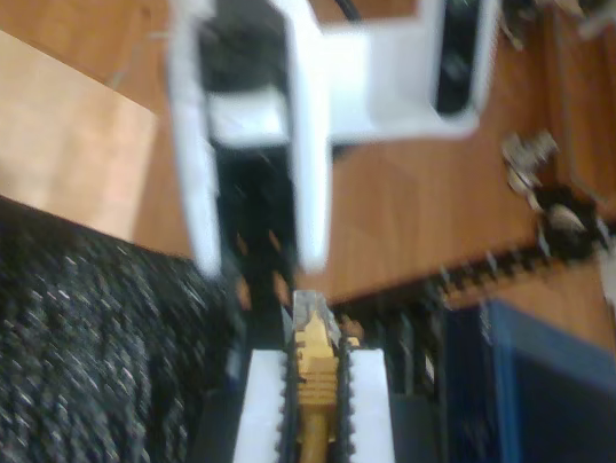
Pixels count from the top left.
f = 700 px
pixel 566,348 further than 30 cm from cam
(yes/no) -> Yes.
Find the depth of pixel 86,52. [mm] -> It's roughly 1933 mm from the lens.
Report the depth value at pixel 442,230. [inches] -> Around 113.0 in.
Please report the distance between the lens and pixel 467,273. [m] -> Maybe 0.579 m.
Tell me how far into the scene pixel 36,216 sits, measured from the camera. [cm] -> Depth: 52.0 cm.
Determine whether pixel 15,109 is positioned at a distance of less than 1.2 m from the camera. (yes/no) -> Yes.
